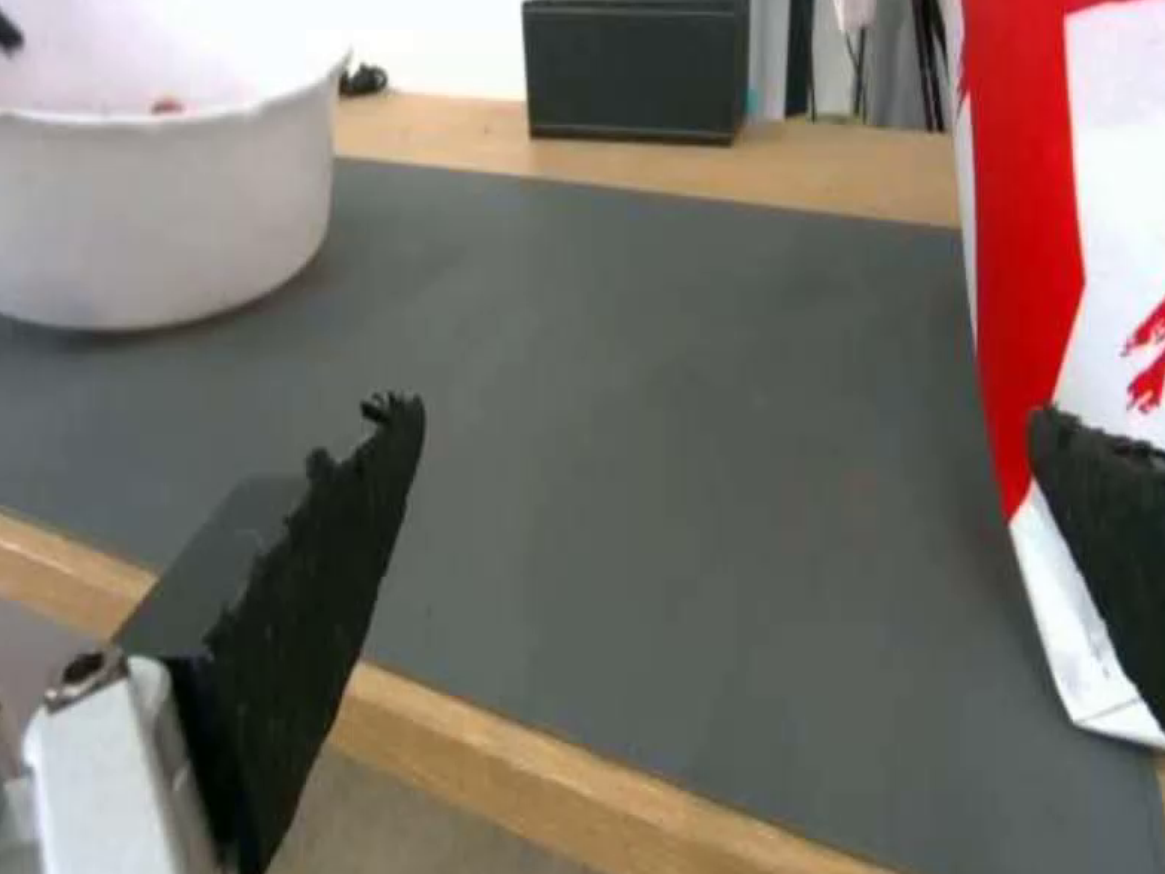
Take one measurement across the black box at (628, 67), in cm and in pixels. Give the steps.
Physical size ≈ 20.9 cm
Opposite edges: (526, 67), (746, 67)
Size in pixels = 746 − 526 = 220 px
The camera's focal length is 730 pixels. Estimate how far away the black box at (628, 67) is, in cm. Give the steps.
Distance = focal length × physical size / size in pixels = 730 × 20.9 / 220 = 69.3 cm
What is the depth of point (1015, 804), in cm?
19.8
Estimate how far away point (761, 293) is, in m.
0.451
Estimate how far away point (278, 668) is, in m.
0.087
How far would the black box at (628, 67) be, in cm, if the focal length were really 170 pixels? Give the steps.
Distance = focal length × physical size / size in pixels = 170 × 20.9 / 220 = 16.1 cm
